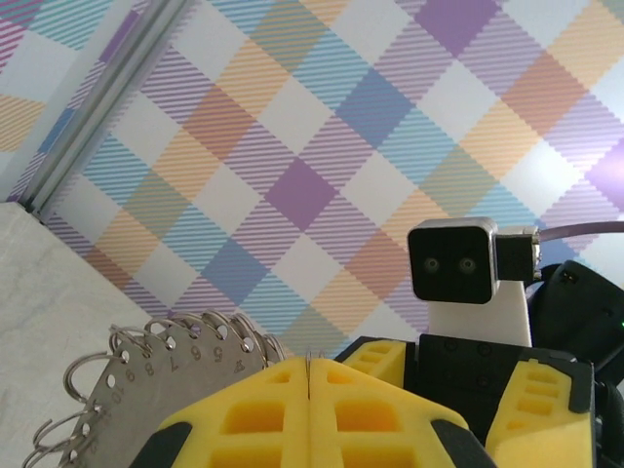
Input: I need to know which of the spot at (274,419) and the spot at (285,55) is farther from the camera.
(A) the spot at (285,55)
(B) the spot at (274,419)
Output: A
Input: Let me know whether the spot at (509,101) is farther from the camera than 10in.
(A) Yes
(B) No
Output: A
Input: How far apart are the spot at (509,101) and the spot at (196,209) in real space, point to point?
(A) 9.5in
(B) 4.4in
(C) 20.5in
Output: C
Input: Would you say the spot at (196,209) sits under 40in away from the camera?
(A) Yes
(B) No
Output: A
